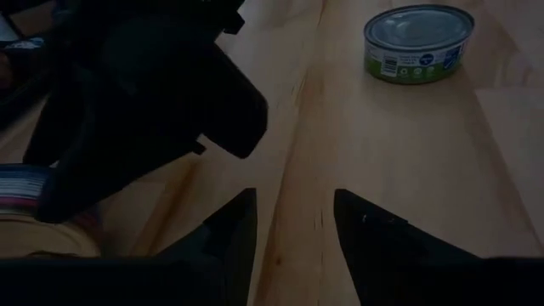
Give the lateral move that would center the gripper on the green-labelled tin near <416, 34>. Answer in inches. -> Right: 4.3 inches.
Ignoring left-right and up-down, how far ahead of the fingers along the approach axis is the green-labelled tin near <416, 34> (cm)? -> 15.2 centimeters.
